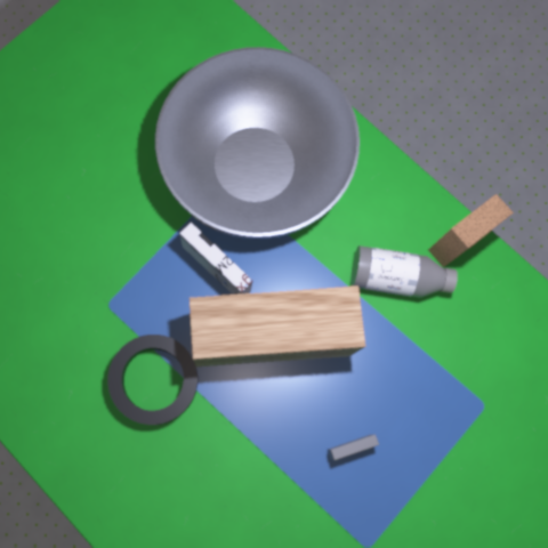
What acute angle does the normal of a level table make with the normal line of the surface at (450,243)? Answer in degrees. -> 90°.
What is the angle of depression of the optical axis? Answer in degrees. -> 76°.
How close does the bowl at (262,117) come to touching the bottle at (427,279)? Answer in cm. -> 6.1 cm.
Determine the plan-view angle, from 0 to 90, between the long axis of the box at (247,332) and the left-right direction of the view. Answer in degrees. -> 5°.
